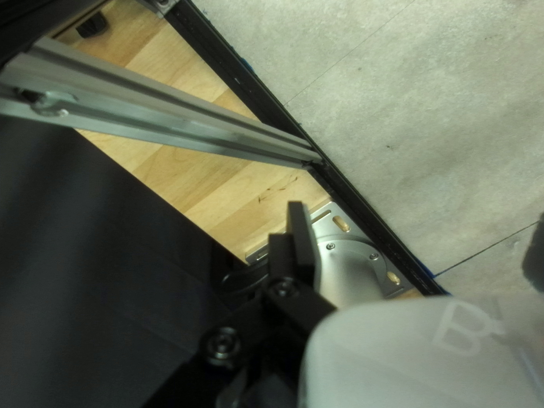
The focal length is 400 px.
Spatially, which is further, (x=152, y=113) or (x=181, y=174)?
(x=181, y=174)

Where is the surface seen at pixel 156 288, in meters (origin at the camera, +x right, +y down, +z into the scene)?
(-0.134, 0.098, 0.462)

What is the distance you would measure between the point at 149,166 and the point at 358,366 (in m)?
0.357

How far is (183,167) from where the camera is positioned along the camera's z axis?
1.309ft

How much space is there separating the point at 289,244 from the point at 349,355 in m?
0.062

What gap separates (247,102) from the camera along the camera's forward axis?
34.2cm

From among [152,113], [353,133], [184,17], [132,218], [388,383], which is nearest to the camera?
[388,383]

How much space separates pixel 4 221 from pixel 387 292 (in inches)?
17.52

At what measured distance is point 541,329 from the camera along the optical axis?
7.7 centimetres

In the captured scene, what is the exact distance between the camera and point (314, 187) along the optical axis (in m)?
0.428

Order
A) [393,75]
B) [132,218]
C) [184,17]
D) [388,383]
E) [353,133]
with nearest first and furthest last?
[388,383], [184,17], [393,75], [353,133], [132,218]

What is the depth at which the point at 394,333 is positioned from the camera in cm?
7.6

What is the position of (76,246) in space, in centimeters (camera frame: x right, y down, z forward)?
(-20.5, 4.5, 41.2)

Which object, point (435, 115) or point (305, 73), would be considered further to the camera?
point (435, 115)

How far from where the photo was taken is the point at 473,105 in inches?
15.18

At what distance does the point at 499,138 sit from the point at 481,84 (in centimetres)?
6.6

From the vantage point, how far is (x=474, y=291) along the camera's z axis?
1.798ft

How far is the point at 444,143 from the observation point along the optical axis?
40.7cm

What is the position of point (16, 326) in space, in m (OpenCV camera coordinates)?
(-0.227, 0.109, 0.346)

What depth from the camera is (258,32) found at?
327 mm

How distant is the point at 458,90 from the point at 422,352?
357mm

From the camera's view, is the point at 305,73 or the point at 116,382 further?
the point at 116,382
